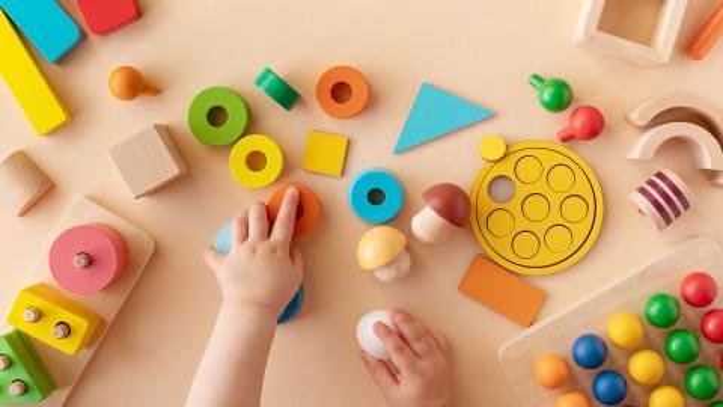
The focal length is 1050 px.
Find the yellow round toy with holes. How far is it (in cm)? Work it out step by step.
Pixel: (536, 208)
Edge pixels: (487, 252), (586, 165)
Span in the image = √((586 − 487)² + (252 − 165)²) = 132 px
Actual span ≈ 10.8 cm
Depth = focal length × actual span / span in the image = 1050 × 10.8 / 132 = 85.9 cm
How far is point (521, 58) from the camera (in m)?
0.857
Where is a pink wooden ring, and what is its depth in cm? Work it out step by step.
Pixel: (88, 258)
Edge pixels: (50, 270), (127, 246)
Span in the image = √((127 − 50)² + (270 − 246)²) = 81 px
Actual span ≈ 6.5 cm
Depth = focal length × actual span / span in the image = 1050 × 6.5 / 81 = 84.3 cm
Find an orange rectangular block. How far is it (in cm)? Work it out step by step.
Pixel: (502, 291)
Edge pixels: (467, 272), (538, 311)
Span in the image = √((538 − 467)² + (311 − 272)²) = 81 px
Actual span ≈ 6.6 cm
Depth = focal length × actual span / span in the image = 1050 × 6.6 / 81 = 85.6 cm
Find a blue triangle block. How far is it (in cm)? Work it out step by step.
Pixel: (437, 116)
Edge pixels: (396, 140), (490, 110)
Span in the image = √((490 − 396)² + (140 − 110)²) = 99 px
Actual span ≈ 8.0 cm
Depth = focal length × actual span / span in the image = 1050 × 8.0 / 99 = 84.8 cm
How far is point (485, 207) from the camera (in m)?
0.858
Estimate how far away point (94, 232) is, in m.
0.850
